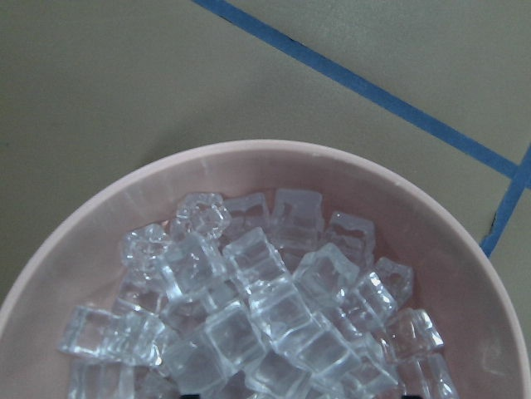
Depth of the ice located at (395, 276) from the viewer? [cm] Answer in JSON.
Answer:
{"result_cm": 19.0}
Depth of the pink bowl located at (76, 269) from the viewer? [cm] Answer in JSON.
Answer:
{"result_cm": 15.6}
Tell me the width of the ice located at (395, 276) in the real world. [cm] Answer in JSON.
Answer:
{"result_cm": 1.6}
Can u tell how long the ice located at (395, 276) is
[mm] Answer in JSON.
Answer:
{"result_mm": 23}
